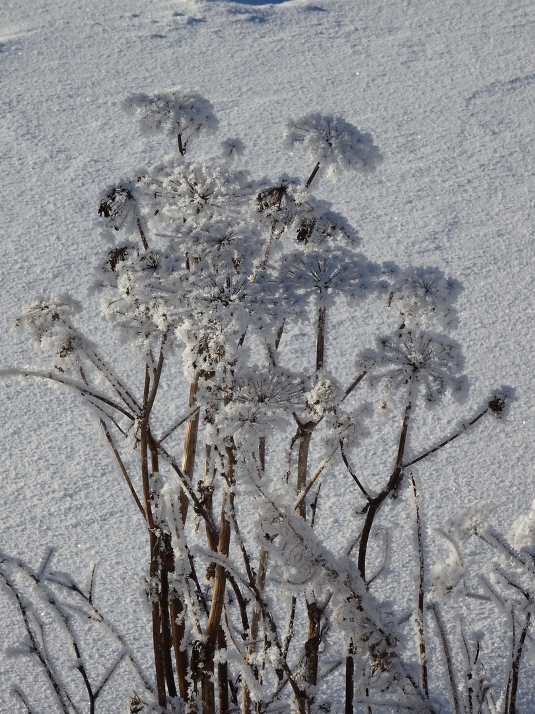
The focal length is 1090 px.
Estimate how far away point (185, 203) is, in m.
0.955
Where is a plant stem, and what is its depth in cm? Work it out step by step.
Position in the image: (421, 595)
Edges: (411, 473), (428, 698)
Apparent size = √((428 − 411)² + (698 − 473)²) = 226 px
Real size ≈ 22.0 cm
Distance = focal length × real size / apparent size = 1090 × 22.0 / 226 = 106.1 cm
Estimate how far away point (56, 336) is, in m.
0.975
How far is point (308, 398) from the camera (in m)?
0.905
